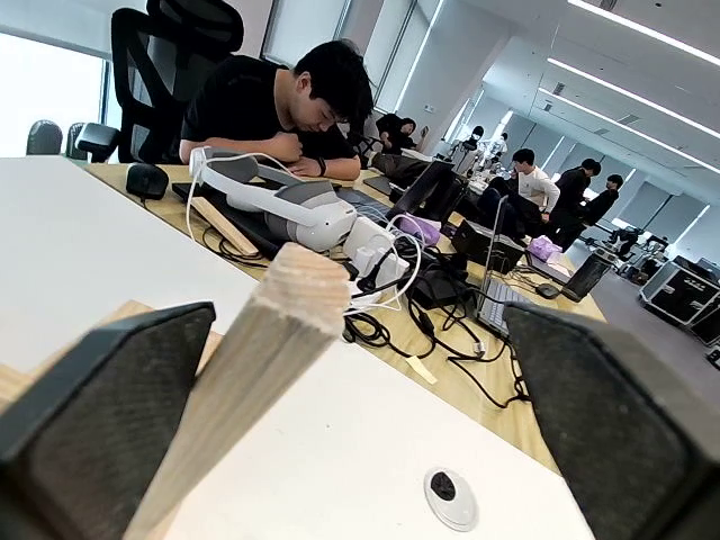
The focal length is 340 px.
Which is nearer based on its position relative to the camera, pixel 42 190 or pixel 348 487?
pixel 348 487

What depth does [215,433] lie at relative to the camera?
0.084 meters

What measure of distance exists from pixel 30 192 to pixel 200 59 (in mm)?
1115

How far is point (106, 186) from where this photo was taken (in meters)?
0.530

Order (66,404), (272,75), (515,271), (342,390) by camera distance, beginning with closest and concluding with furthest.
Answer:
(66,404), (342,390), (272,75), (515,271)

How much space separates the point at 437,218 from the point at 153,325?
1.081m

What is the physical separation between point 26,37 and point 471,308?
5.770 feet

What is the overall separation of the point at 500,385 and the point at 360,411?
0.289m

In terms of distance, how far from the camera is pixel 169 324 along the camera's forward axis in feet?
0.246

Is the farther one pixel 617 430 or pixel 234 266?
pixel 234 266

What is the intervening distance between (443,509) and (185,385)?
1.031 feet

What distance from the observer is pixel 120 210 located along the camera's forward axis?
49.2 centimetres

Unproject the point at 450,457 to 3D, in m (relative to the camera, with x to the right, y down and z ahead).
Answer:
(0.098, 0.178, 0.368)

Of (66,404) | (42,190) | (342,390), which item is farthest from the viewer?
(42,190)

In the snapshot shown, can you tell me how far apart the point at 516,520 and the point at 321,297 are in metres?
0.375

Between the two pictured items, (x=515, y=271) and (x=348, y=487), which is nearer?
(x=348, y=487)

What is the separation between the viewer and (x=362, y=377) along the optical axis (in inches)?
16.29

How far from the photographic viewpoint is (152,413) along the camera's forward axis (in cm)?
7.0

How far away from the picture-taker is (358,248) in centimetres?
59.8

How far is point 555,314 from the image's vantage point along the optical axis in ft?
0.253

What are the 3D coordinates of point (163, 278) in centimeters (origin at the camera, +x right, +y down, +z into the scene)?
(-23.6, -1.6, 41.3)

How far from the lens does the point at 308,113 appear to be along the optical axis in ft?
3.147

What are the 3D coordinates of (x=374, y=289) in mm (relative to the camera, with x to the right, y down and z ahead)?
(23, -3, 527)
